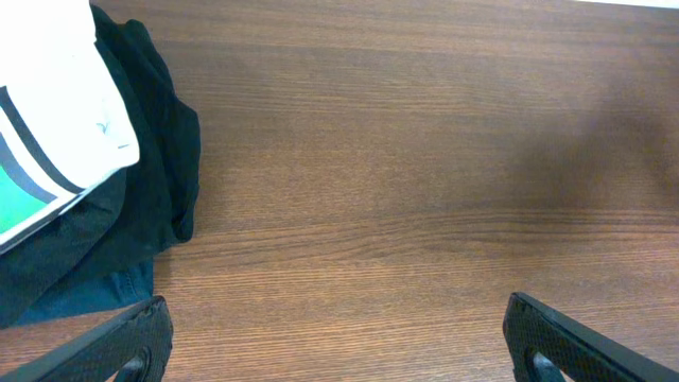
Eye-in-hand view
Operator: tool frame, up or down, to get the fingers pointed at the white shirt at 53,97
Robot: It's up.
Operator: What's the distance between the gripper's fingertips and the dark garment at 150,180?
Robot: 22.8 centimeters in a straight line.
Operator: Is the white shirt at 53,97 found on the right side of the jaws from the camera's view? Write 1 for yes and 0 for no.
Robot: 0
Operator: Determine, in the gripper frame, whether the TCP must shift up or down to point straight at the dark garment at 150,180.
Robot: The gripper should go down.
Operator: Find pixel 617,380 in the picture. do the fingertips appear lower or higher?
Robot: The fingertips are higher in the picture.
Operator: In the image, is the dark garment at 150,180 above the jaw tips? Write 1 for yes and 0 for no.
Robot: 1.
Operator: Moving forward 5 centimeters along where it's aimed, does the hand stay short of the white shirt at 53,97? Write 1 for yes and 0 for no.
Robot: 1
